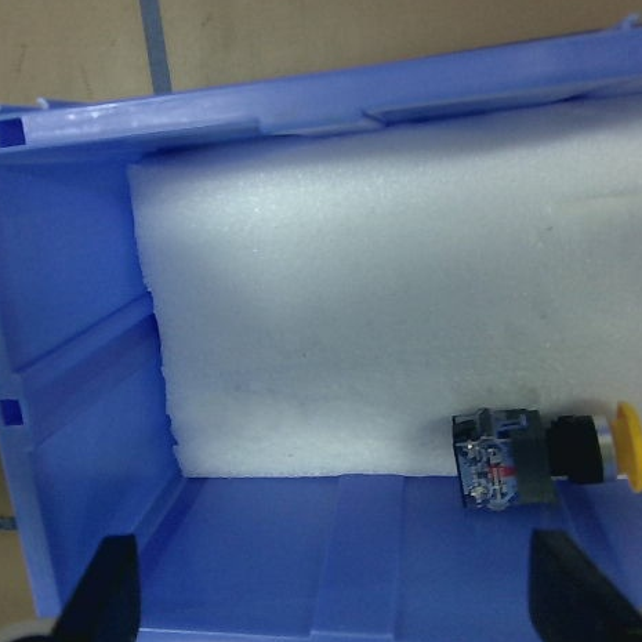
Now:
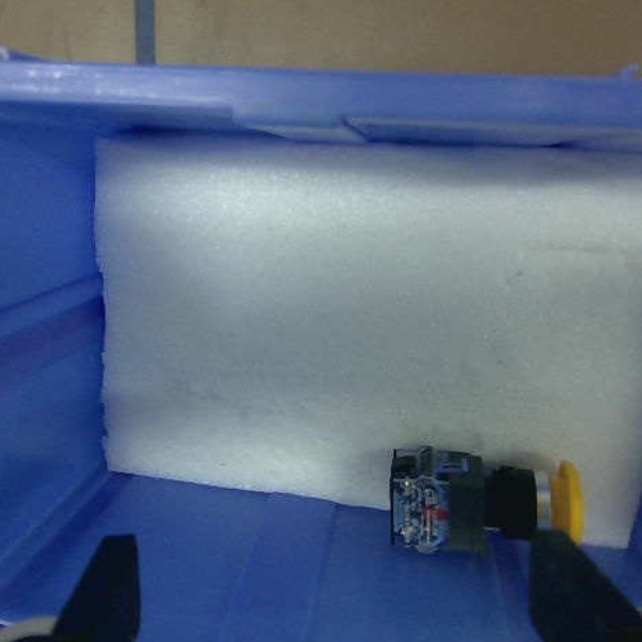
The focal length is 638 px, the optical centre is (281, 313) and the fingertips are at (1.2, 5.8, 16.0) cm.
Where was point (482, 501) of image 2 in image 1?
[546, 453]
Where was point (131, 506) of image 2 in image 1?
[211, 507]
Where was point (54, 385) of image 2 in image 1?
[124, 403]
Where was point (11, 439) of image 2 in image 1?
[94, 459]
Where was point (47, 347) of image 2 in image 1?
[113, 368]
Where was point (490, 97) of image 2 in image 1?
[499, 68]
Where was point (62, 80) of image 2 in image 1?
[100, 119]
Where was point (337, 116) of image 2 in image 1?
[357, 110]
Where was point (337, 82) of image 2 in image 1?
[351, 78]
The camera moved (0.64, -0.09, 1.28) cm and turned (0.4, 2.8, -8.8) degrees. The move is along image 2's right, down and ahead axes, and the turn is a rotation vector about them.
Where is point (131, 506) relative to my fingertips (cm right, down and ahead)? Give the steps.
Match in image 1: (211, 507)
Lens distortion: small
Without the rotation = (211, 507) rotated by (-0.4, -2.8, 8.8) degrees = (150, 498)
Parallax in x = 150 − 131 = 19 px
Pixels from centre = 150 − 281 = -131 px
Depth = (focal length × move right − pixels from centre × move ahead) ÷ parallax = (638 × 0.64 − (-131) × 1.28) ÷ 19 = (408.32 − (-167.68)) ÷ 19 = 576 ÷ 19 = 30.3 cm
Right of the camera = (x − centre x) × depth ÷ focal length = (131 − 281) × 30.3 ÷ 638 = -7.1 cm
Down from the camera = (y − centre y) × depth ÷ focal length = (506 − 313) × 30.3 ÷ 638 = 9.2 cm
Offset = (right, down, depth) − fingertips = (-7.1, 9.2, 30.3) − (1.2, 5.8, 16.0) = (-8.3, 3.4, 14.3) cm
Between the fingers? no
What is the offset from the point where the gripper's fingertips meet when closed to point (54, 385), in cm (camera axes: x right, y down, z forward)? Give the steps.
Match in image 1: (124, 403)
Lens distortion: small
Without the rotation = (124, 403) rotated by (-0.4, -2.8, 8.8) degrees = (78, 381)
Parallax in x = 78 − 54 = 24 px
Pixels from centre = 78 − 281 = -203 px
Depth = (focal length × move right − pixels from centre × move ahead) ÷ parallax = (638 × 0.64 − (-203) × 1.28) ÷ 24 = (408.32 − (-259.84)) ÷ 24 = 668.16 ÷ 24 = 27.8 cm
Right of the camera = (x − centre x) × depth ÷ focal length = (54 − 281) × 27.8 ÷ 638 = -9.9 cm
Down from the camera = (y − centre y) × depth ÷ focal length = (385 − 313) × 27.8 ÷ 638 = 3.1 cm
Offset = (right, down, depth) − fingertips = (-9.9, 3.1, 27.8) − (1.2, 5.8, 16.0) = (-11.1, -2.7, 11.8) cm
Between the fingers? no
